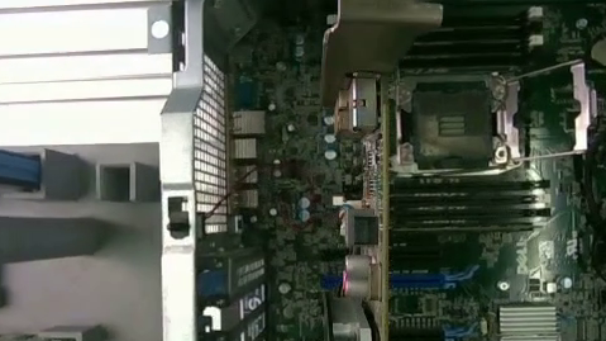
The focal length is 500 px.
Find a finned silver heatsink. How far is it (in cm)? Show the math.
Location: (528, 327)
Edges: (501, 335), (559, 335)
Apparent span = 559 - 501 = 58 px
Actual span ≈ 4.2 cm
Distance from the camera = focal length * actual span / apparent span = 500 * 4.2 / 58 = 36.2 cm
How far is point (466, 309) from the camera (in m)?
0.373
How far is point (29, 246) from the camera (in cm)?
32.7
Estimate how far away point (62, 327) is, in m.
0.401
